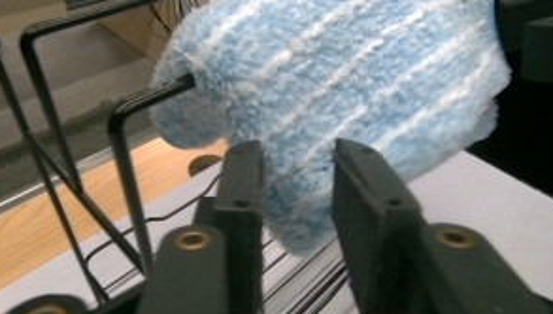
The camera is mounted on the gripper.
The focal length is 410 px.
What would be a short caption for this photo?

Striped fuzzy cloth at a gripper's jaws

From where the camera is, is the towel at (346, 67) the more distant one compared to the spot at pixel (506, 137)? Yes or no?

No

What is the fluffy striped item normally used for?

A soft cloth like this is normally used for wiping or drying things.

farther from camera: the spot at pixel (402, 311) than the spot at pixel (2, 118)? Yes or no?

No

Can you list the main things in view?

Blue and white cloth, black wire rack, dark gripper fingers, pale tabletop, thin black cables

